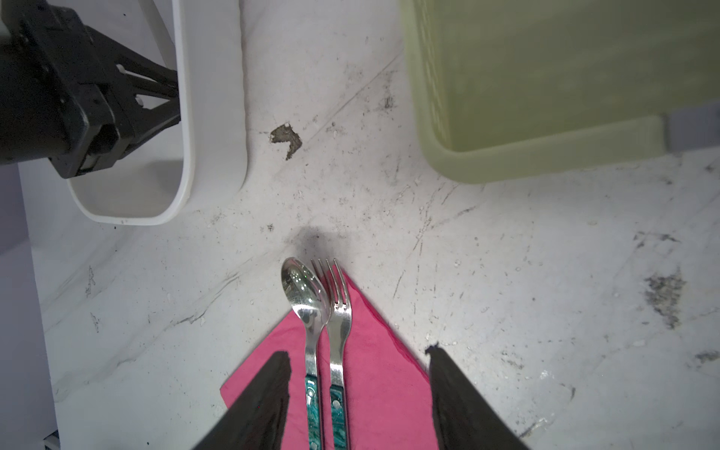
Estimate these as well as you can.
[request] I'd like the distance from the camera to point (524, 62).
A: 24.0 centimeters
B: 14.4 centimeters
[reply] B
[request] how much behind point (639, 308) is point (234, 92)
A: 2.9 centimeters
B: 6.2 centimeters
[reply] B
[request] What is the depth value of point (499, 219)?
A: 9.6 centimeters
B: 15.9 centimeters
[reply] B
